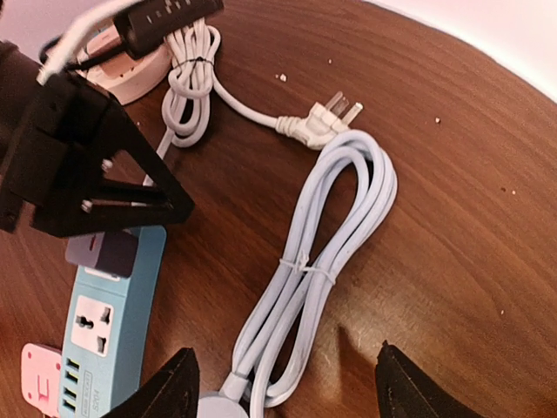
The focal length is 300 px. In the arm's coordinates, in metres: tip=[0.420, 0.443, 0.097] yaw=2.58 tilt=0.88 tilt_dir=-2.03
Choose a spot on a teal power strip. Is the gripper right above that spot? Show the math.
Teal power strip: at (109, 313)
Where the gripper would land: (298, 358)
Error right in the picture ≈ -0.116 m
Error up in the picture ≈ 0.018 m
Picture right, in the arm's axes = (cos(yaw), sin(yaw)) = (cos(2.58), sin(2.58)) = (-0.846, 0.533)
Picture up, in the arm's axes = (-sin(yaw), cos(yaw)) = (-0.533, -0.846)
Move = error right × picture right + error up × picture up = -0.116 × (-0.846, 0.533) + 0.018 × (-0.533, -0.846) = (0.089, -0.077) m
New position = tip + move = (0.420, 0.443) + (0.089, -0.077) = (0.509, 0.366) m
Distance to move = √(0.089² + (-0.077)²) = 0.118 m
Lined up (within 0.02 m)? 0.118 ≥ 0.02, so no
